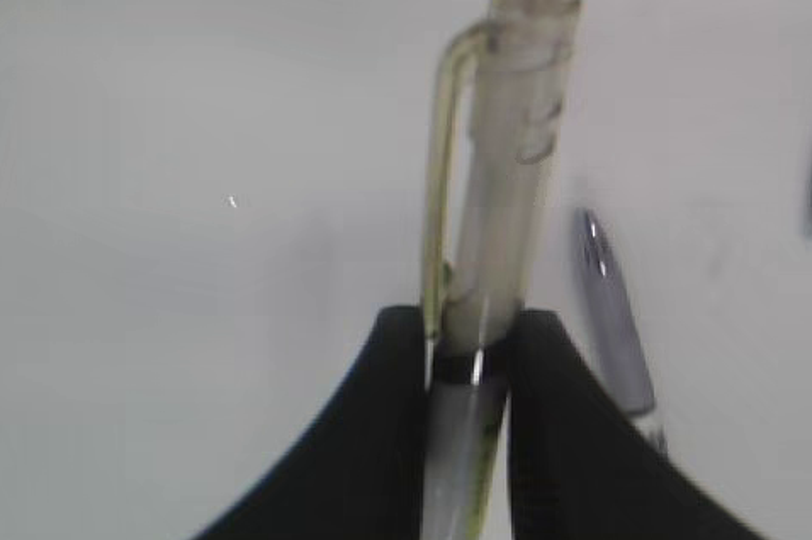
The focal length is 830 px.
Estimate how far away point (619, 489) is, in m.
0.075
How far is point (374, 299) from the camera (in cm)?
23.2
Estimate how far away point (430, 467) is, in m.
0.117
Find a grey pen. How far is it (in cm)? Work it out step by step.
Pixel: (627, 382)
Edges: (595, 339), (636, 328)
Size in the image = √((636 - 595)² + (339 - 328)²) = 42 px
Physical size ≈ 1.2 cm
Distance from the camera = focal length × physical size / size in the image = 830 × 1.2 / 42 = 23.7 cm
